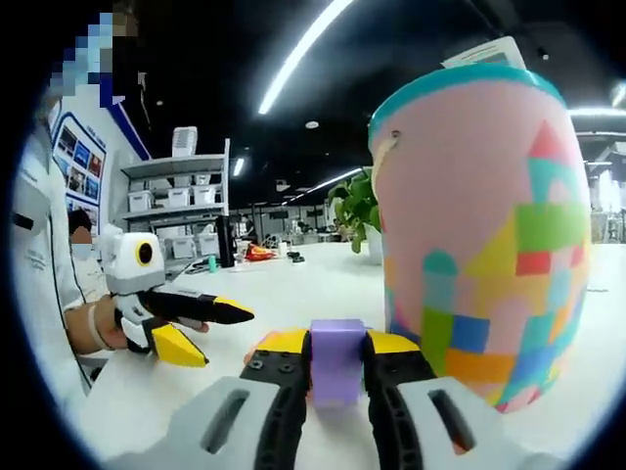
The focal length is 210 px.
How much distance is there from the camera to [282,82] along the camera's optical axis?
6.028ft

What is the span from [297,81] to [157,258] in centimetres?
275.1

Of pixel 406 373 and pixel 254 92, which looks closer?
pixel 406 373

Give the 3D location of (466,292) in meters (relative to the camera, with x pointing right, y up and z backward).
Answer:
(0.062, -0.024, -0.078)

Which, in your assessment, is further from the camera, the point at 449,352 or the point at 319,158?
the point at 319,158

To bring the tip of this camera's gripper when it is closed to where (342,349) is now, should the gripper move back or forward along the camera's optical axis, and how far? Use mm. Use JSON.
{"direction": "back", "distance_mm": 24}

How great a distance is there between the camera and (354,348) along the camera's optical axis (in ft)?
0.34

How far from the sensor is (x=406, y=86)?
0.285 feet

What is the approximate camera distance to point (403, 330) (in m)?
0.12

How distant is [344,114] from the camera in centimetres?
288.7

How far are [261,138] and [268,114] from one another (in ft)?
2.62

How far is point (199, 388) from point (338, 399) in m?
0.12

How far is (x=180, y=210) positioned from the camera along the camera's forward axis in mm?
1728

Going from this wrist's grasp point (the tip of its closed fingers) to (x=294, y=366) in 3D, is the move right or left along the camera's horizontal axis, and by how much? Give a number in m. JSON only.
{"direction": "left", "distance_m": 0.025}

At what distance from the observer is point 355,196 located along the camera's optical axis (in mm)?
551

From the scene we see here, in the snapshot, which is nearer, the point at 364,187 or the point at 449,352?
the point at 449,352

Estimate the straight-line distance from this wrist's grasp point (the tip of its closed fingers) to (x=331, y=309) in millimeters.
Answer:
178

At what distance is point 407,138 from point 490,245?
6.9cm

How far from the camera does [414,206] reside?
0.10 metres

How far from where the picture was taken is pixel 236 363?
0.532 feet

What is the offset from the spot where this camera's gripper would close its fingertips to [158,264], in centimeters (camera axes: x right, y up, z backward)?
(-21.2, 2.6, -4.9)

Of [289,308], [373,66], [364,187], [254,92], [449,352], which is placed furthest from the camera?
[254,92]

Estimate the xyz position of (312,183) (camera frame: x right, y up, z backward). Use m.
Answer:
(-0.497, 1.563, -5.553)

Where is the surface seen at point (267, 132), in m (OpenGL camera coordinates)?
(-1.140, 1.943, -3.242)

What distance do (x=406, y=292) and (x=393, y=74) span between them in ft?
9.33

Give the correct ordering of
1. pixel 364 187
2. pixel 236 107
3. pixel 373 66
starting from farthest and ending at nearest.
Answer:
pixel 236 107 > pixel 373 66 > pixel 364 187

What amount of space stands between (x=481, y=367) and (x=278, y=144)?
4.34 meters
